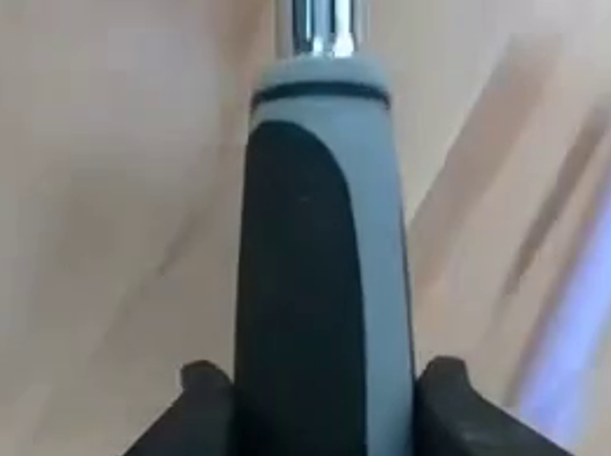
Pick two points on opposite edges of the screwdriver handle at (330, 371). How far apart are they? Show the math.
Actual size ≈ 2.1 cm
Edge pixels: (235, 374), (410, 370)
Size in the image = sqrt((410 - 235)^2 + (374 - 370)^2) = 175 px
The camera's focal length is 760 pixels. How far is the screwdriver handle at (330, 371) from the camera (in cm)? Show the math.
Depth = focal length * actual size / size in the image = 760 * 2.1 / 175 = 9.1 cm
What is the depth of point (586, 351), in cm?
15.8
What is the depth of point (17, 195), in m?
0.135
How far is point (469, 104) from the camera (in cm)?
15.0
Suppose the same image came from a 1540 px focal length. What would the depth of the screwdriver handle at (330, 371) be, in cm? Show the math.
Depth = focal length * actual size / size in the image = 1540 * 2.1 / 175 = 18.5 cm
